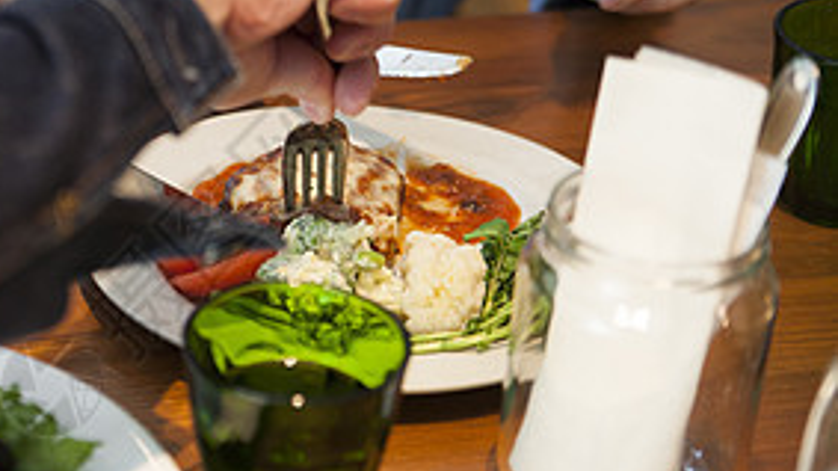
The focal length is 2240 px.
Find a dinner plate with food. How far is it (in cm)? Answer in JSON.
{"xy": [377, 238], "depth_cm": 116.7}
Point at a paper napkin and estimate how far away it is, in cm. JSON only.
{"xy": [623, 312], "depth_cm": 89.8}
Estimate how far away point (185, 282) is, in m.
1.083
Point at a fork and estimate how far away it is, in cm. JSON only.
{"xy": [330, 137], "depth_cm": 114.1}
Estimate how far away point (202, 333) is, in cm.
93.2
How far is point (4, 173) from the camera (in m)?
0.821
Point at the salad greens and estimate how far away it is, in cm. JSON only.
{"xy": [495, 288], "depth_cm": 107.0}
